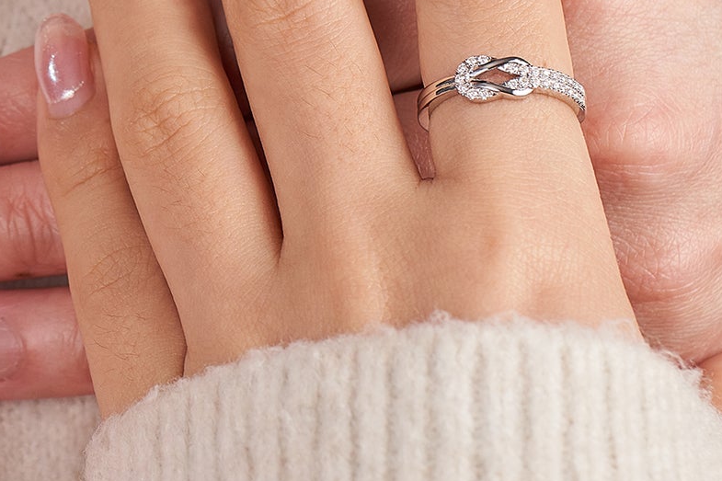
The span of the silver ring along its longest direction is 0.8in.
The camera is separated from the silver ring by 8.4in.
